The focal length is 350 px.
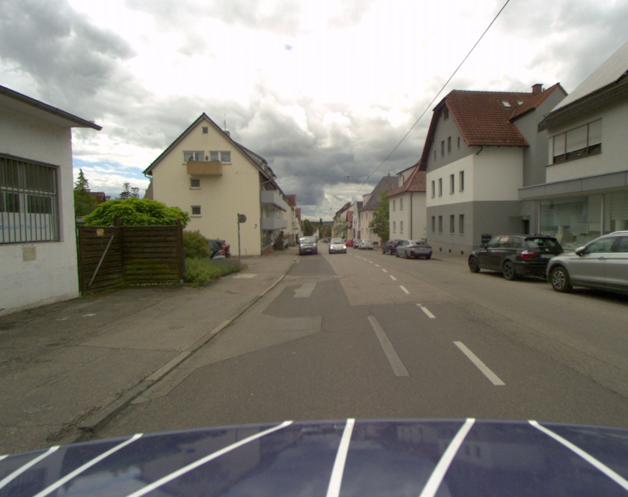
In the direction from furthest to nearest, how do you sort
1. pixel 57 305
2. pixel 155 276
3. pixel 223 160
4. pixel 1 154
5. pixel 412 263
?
pixel 223 160
pixel 412 263
pixel 155 276
pixel 57 305
pixel 1 154

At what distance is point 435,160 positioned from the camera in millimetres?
30994

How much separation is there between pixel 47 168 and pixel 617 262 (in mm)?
12835

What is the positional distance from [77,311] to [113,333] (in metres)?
2.57

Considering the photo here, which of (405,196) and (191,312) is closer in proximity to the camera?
(191,312)

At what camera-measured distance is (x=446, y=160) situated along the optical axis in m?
28.3

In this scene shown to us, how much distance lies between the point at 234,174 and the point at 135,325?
2999 centimetres

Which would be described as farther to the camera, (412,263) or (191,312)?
(412,263)

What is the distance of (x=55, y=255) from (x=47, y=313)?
4.38 feet

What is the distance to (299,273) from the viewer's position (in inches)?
700

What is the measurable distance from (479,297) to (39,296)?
33.8ft

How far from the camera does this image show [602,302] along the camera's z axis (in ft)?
26.2

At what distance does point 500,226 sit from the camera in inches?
929

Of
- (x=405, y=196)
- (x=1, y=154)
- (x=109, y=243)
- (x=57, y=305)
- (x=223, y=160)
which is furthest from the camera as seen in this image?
(x=405, y=196)

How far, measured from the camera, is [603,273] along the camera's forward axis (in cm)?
738

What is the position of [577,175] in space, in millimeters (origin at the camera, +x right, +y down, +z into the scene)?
(11888, -3238, 14538)

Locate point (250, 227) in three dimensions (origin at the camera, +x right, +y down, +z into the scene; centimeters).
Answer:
(-594, -218, 3633)

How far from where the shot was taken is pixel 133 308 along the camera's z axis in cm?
915

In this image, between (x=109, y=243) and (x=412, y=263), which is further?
(x=412, y=263)

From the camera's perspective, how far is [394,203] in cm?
4781

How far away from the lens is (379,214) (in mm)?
55766

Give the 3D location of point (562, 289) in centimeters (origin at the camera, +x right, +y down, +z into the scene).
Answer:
(668, 108, 879)

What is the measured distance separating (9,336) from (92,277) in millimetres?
3439
